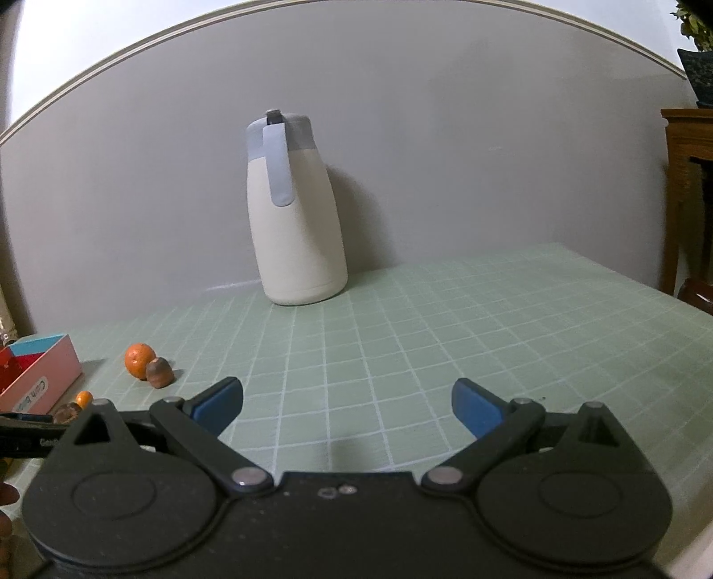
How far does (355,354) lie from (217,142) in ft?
1.457

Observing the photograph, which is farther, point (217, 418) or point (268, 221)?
point (268, 221)

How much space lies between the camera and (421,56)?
18.31 inches

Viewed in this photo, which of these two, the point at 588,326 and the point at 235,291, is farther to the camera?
the point at 235,291

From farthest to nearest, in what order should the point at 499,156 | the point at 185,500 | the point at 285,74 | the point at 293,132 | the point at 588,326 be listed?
1. the point at 499,156
2. the point at 285,74
3. the point at 293,132
4. the point at 588,326
5. the point at 185,500

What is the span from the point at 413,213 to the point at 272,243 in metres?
0.260

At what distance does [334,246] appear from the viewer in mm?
463

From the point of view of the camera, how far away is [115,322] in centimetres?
52.9

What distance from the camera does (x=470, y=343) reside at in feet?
0.989

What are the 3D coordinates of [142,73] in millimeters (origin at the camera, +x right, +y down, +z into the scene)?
(-404, -450, 436)

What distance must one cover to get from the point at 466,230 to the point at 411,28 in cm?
40.5

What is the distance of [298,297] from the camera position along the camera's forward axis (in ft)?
1.501

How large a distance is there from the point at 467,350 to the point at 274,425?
18.2 centimetres

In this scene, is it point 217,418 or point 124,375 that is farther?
point 124,375

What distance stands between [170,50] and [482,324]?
70.8 cm

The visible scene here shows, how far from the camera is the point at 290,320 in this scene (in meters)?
0.423

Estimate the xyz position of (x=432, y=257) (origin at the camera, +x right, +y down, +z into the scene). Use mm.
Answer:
(150, -83, 586)

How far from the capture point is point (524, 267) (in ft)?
1.567

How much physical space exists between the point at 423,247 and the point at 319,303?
0.755ft

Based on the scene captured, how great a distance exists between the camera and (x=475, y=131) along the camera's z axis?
0.514 meters

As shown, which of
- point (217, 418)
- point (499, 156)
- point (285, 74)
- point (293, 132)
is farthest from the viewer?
point (499, 156)

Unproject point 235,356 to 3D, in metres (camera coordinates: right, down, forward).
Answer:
(-0.126, 0.059, 0.351)

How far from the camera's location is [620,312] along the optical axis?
0.945 feet
